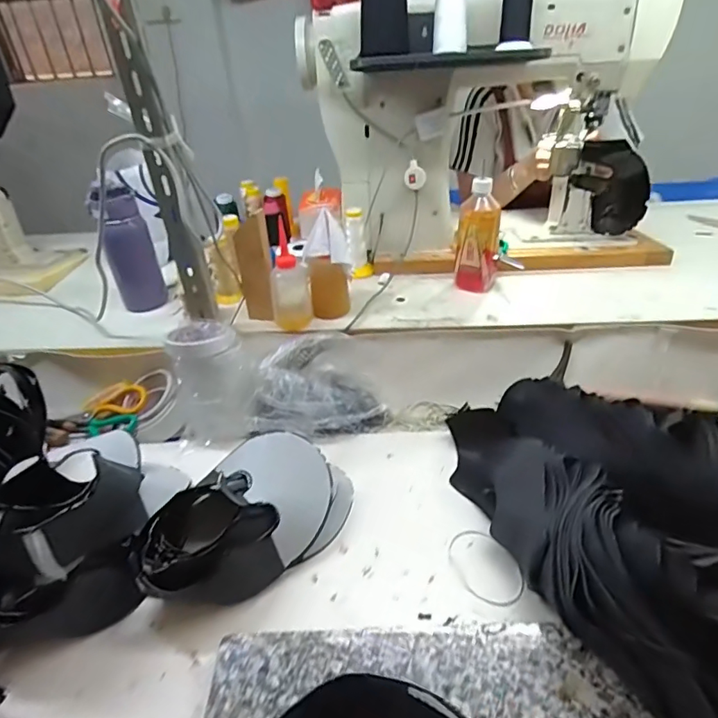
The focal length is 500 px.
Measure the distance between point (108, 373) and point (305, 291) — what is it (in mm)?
366

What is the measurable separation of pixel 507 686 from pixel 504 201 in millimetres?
1030

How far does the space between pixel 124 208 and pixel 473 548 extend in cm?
74.3

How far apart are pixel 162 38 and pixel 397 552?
2.24 meters

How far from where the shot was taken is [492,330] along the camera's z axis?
30.55 inches

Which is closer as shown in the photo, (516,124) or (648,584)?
(648,584)

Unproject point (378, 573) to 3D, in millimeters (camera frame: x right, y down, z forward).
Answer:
(22, 237, 547)

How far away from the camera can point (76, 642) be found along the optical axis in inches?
19.58

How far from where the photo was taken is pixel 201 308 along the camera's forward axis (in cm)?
73.4

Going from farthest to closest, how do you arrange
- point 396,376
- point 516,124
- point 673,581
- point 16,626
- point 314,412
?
1. point 516,124
2. point 396,376
3. point 314,412
4. point 16,626
5. point 673,581

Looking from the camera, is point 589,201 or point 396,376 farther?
point 589,201

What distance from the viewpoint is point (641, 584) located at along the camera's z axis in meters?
0.41

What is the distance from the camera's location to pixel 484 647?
45.7cm

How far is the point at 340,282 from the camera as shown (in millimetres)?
811

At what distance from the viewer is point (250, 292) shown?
0.80 meters

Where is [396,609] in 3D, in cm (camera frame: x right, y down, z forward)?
(3.9, 26.0, 51.3)

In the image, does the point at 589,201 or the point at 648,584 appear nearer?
the point at 648,584

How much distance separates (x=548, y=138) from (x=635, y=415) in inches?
24.75

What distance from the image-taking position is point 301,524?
560 millimetres

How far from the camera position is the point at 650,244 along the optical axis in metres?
0.93

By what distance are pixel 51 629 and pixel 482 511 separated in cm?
47.4

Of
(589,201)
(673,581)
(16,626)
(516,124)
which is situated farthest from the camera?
(516,124)

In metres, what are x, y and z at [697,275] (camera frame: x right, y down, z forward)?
(0.578, -0.142, 0.847)
